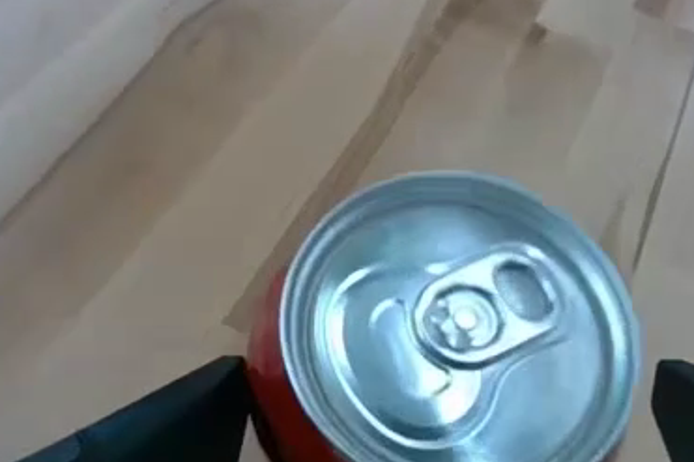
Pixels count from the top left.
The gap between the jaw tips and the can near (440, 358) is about 15 millimetres.
